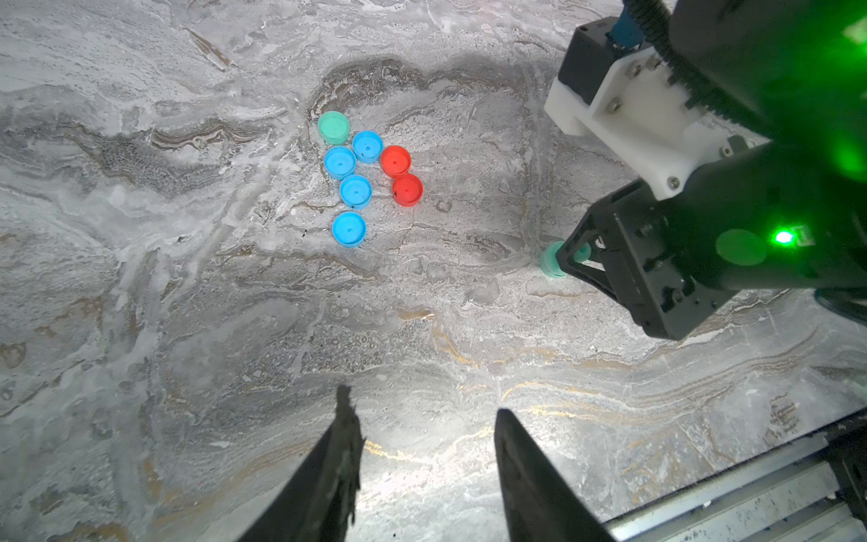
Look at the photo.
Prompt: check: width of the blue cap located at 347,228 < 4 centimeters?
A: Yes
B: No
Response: A

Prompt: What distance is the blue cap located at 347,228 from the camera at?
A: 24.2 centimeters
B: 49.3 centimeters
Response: A

